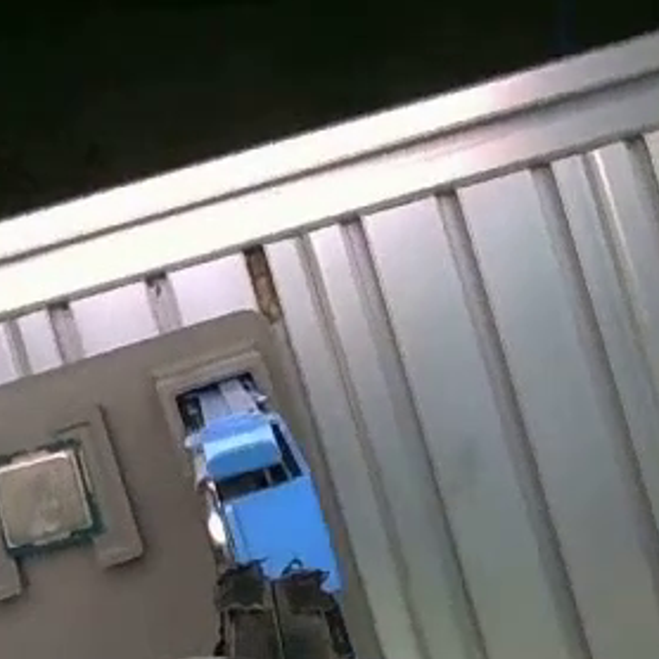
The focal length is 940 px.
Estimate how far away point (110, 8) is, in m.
1.195
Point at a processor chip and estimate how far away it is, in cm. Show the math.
Pixel: (41, 494)
Edge pixels: (31, 454), (53, 543)
Apparent span = sqrt((53 - 31)^2 + (543 - 454)^2) = 92 px
Real span ≈ 3.4 cm
Depth = focal length * real span / apparent span = 940 * 3.4 / 92 = 34.7 cm
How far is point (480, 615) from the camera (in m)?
0.366
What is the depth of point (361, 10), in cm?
120.7
